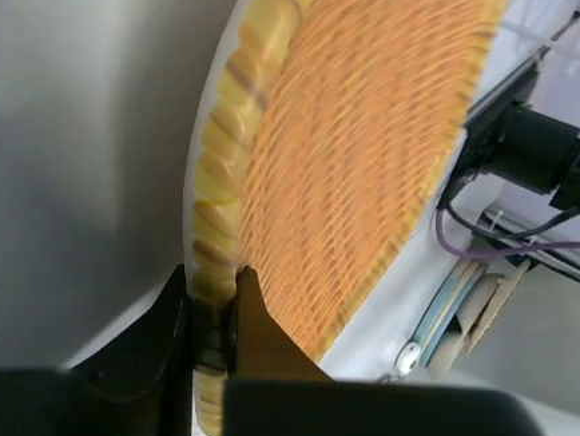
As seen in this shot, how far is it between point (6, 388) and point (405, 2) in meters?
0.168

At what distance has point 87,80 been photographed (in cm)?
9.3

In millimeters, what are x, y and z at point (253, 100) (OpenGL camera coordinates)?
(-7, 21, -94)

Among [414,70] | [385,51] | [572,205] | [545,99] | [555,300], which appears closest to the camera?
[385,51]

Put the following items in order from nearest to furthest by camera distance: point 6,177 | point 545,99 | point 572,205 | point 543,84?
point 6,177 < point 572,205 < point 543,84 < point 545,99

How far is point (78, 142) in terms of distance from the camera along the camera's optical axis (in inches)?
3.85

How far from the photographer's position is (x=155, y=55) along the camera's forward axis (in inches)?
4.11

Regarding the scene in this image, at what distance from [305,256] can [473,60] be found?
0.126 metres

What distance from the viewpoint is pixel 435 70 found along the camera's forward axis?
0.224 m

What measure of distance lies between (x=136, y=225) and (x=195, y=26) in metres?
0.050

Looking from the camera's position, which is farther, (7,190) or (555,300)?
(555,300)

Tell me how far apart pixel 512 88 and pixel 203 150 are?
0.441m

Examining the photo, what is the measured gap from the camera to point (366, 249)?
26.4 centimetres

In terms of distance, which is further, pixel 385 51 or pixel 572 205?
pixel 572 205

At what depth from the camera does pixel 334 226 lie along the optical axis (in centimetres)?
21.9

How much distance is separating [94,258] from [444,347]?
937mm

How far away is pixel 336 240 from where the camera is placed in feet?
0.743

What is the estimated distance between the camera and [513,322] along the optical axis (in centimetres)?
99.0

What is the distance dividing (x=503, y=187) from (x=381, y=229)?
591mm

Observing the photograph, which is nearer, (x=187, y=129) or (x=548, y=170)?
(x=187, y=129)

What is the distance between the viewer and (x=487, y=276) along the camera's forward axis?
94.0 centimetres

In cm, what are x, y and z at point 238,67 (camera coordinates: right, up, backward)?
(-0.9, 2.7, -9.2)

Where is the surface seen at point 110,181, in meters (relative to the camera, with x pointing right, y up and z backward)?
(-0.039, 0.008, -0.111)
